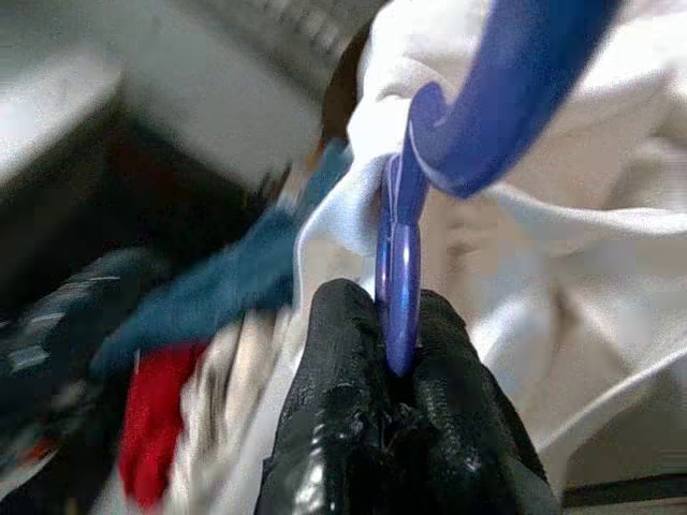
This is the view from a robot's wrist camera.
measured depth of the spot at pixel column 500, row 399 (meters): 0.064
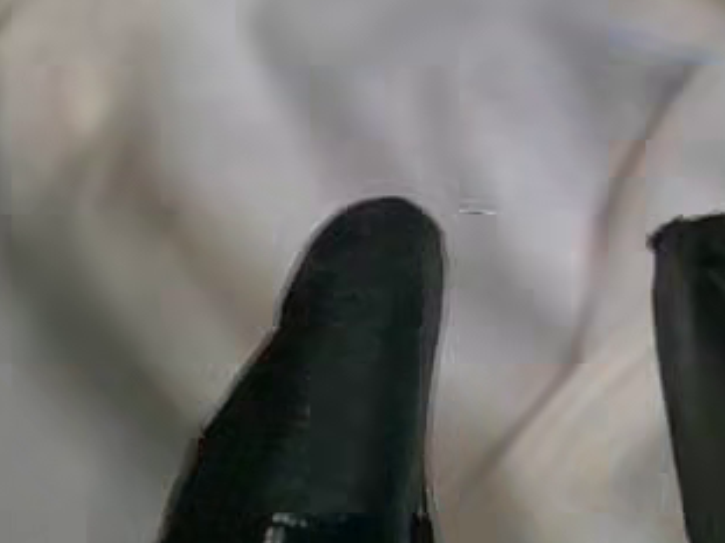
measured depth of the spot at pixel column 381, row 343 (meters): 0.073
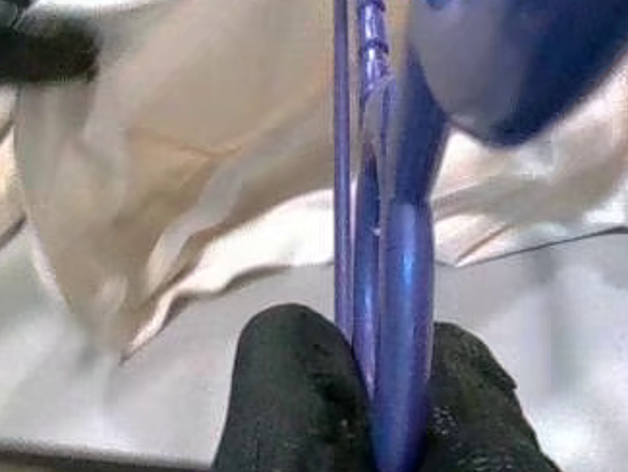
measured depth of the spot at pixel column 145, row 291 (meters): 0.290
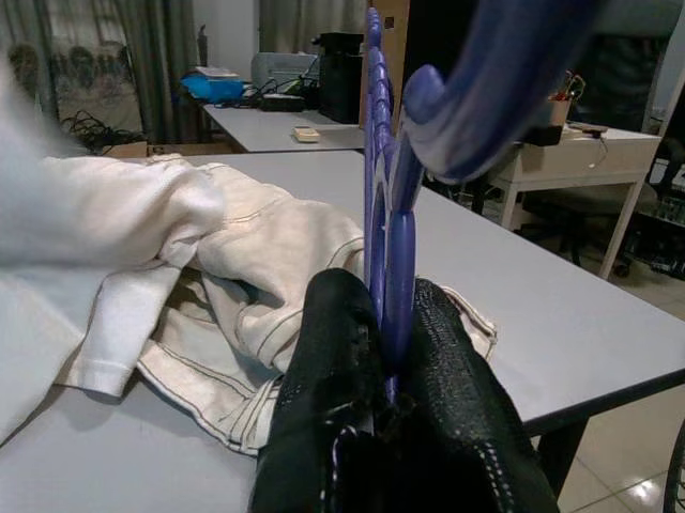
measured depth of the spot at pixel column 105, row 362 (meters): 0.232
